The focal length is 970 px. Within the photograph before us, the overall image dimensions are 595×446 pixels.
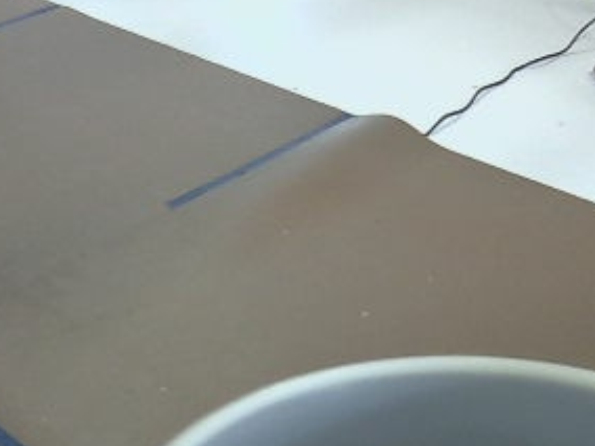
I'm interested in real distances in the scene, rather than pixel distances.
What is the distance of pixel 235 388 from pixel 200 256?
0.135 m

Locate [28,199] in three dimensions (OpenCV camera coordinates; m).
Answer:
(-0.189, -0.015, 0.696)

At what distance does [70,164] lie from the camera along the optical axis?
0.742m

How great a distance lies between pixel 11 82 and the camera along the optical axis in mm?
878

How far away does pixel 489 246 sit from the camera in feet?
2.054

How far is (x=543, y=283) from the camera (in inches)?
23.10

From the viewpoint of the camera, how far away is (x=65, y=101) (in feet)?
2.757

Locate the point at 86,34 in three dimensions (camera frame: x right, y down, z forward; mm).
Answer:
(-204, -182, 976)

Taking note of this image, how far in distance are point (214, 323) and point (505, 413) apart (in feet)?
1.440

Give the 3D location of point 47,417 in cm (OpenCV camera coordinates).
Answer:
(-12.9, 10.1, 49.9)

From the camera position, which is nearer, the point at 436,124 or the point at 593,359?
the point at 593,359

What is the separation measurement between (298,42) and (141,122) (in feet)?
1.561

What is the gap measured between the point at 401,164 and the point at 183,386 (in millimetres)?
283

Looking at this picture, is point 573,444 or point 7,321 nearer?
point 573,444

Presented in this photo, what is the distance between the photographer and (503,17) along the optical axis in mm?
1293

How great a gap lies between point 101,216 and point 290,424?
1.834ft

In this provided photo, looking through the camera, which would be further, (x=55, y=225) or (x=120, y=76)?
(x=120, y=76)

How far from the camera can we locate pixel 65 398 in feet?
1.674

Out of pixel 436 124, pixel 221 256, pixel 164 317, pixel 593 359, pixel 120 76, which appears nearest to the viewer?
pixel 593 359

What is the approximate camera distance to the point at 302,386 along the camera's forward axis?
0.132 m

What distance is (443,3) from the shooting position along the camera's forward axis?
134.9 centimetres

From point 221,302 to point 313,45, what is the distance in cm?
70.8

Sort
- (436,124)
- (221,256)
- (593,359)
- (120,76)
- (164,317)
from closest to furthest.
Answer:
(593,359) < (164,317) < (221,256) < (120,76) < (436,124)
